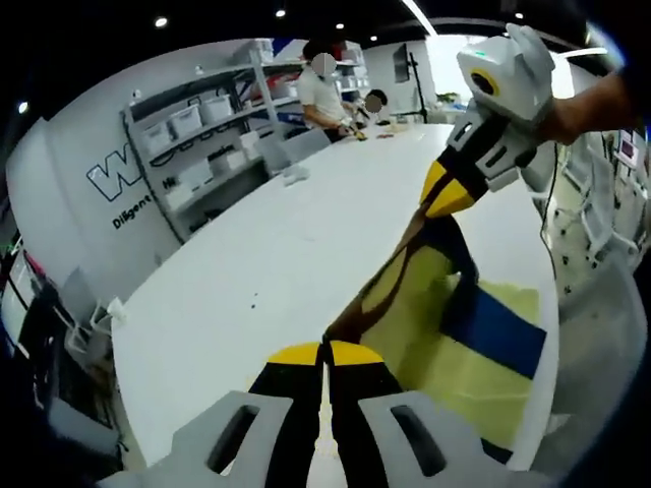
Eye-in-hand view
**Question:** What depth would a depth sensor at the camera report for point 246,306?
**Answer:** 42.9 centimetres or so.

**Question:** Give the depth of point 267,407 relative to the camera.
**Answer:** 4.9 centimetres, roughly.

**Question:** Which is nearest the camera out of point 194,140 and point 219,74?
**Answer:** I'd say point 219,74.

**Question:** Depth reading at point 456,186?
**Answer:** About 15.9 centimetres.

**Question:** When you look at this picture and think about how far things are from the camera, which would you say is nearer, point 367,185 or point 181,193?
**Answer:** Looks like point 367,185.

**Question:** Next, the distance between point 456,186 and point 219,74.
**Answer:** About 252.1 centimetres, straight-line.

**Question:** Roughly how far is point 267,407 from point 367,185 in the actual scene?
**Answer:** That's roughly 75.5 centimetres.

